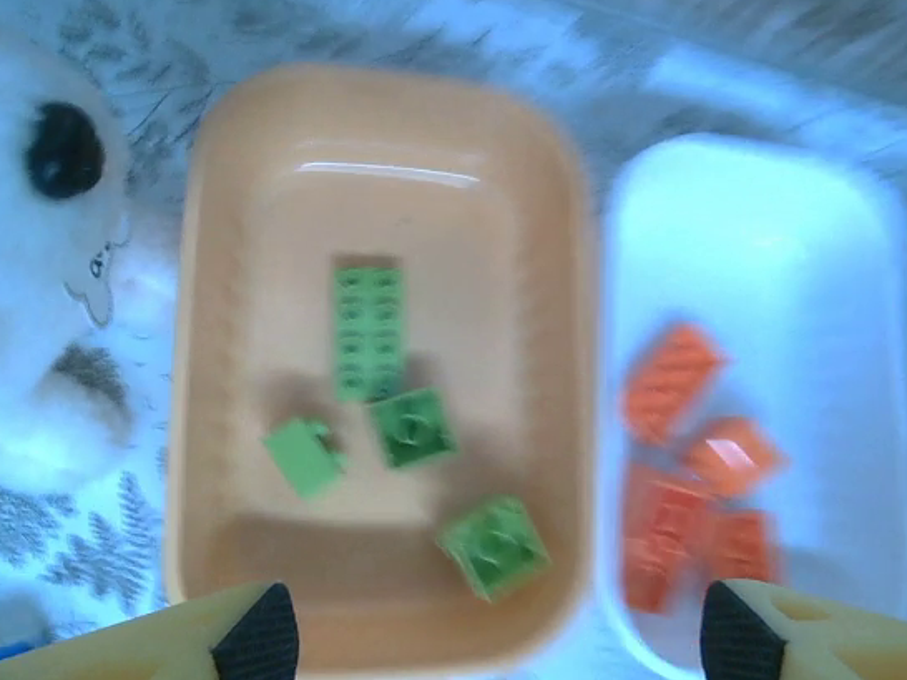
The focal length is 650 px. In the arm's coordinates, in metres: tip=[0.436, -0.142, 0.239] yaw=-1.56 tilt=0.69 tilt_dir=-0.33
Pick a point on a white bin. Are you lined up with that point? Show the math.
White bin: pixel (879, 308)
Going straight down, the gripper lands at: (372, 537)
Gap right in the image ≈ 0.268 m
Gap up in the image ≈ 0.115 m
Image right, in the arm's axes = (cos(yaw), sin(yaw)) = (cos(-1.56), sin(-1.56)) = (0.011, -1.000)
Image up, in the arm's axes = (-sin(yaw), cos(yaw)) = (1.000, 0.011)
Move = gap right * image right + gap up * image up = 0.268 * (0.011, -1.000) + 0.115 * (1.000, 0.011) = (0.118, -0.267) m
New position = tip + move = (0.436, -0.142) + (0.118, -0.267) = (0.554, -0.409) m
Distance to move = sqrt(0.118^2 + (-0.267)^2) = 0.292 m
Lined up (within 0.02 m)? 0.292 >= 0.02, so no
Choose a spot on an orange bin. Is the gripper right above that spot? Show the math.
Orange bin: pixel (216, 393)
Going straight down, the gripper lands at: (372, 537)
Gap right in the image ≈ -0.067 m
Gap up in the image ≈ 0.062 m
Image right, in the arm's axes = (cos(yaw), sin(yaw)) = (cos(-1.56), sin(-1.56)) = (0.011, -1.000)
Image up, in the arm's axes = (-sin(yaw), cos(yaw)) = (1.000, 0.011)
Move = gap right * image right + gap up * image up = -0.067 * (0.011, -1.000) + 0.062 * (1.000, 0.011) = (0.061, 0.068) m
New position = tip + move = (0.436, -0.142) + (0.061, 0.068) = (0.497, -0.074) m
Distance to move = sqrt(0.061^2 + 0.068^2) = 0.091 m
Lined up (within 0.02 m)? 0.091 >= 0.02, so no
